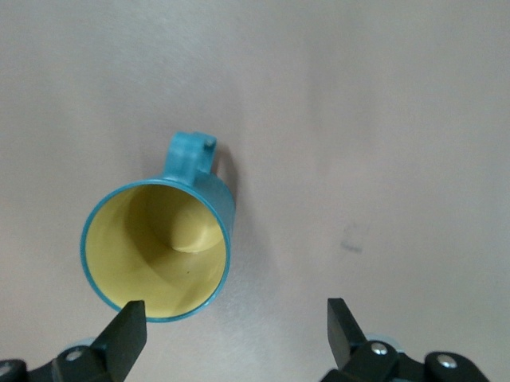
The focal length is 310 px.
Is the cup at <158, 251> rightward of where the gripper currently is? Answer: Nope.
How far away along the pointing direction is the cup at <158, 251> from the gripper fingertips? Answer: It's 83 mm.
